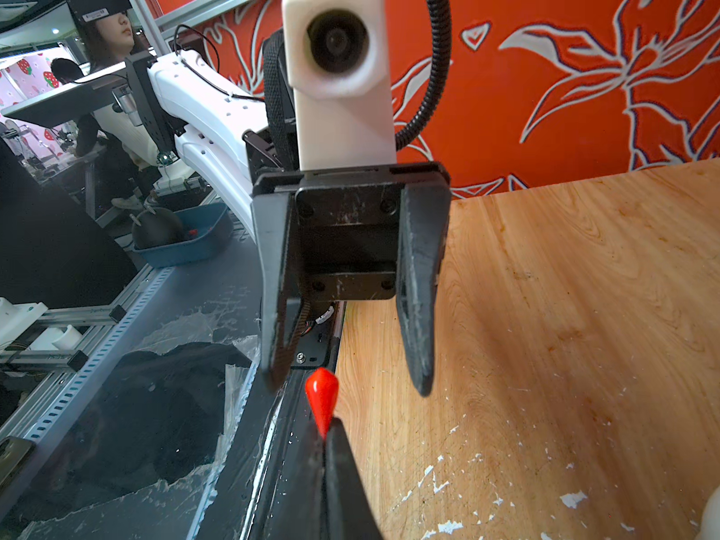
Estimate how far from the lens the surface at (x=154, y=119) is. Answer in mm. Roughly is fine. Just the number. 377
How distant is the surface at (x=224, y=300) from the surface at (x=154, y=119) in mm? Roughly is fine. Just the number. 320
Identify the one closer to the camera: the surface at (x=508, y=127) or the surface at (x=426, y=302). surface at (x=426, y=302)
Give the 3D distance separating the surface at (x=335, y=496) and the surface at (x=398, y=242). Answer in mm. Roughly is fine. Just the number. 102
